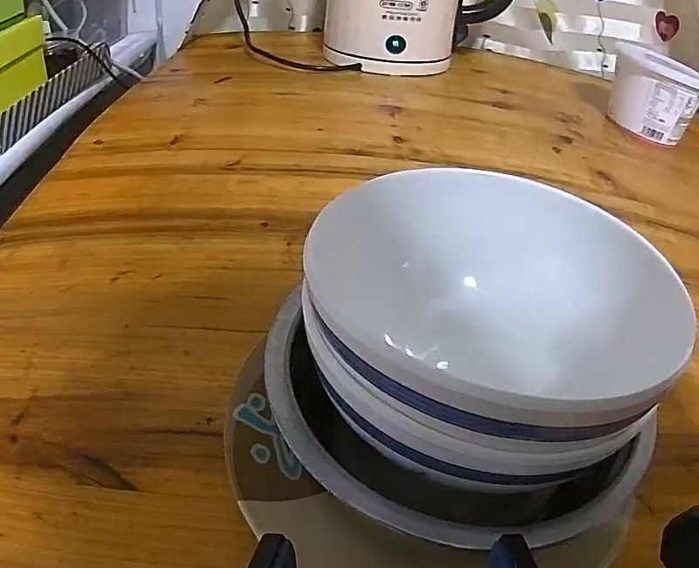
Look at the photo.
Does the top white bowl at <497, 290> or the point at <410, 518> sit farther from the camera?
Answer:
the top white bowl at <497, 290>
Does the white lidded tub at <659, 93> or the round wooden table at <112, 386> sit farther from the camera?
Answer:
the white lidded tub
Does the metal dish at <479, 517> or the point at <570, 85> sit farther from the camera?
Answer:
the point at <570, 85>
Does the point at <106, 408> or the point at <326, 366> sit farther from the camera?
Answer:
the point at <106, 408>
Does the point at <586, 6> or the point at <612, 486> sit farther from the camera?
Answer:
the point at <586, 6>
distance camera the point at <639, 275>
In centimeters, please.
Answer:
15.5 cm
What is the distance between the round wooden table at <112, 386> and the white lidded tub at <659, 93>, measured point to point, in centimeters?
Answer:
54.1 cm
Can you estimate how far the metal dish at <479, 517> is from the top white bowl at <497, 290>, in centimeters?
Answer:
8.3 cm
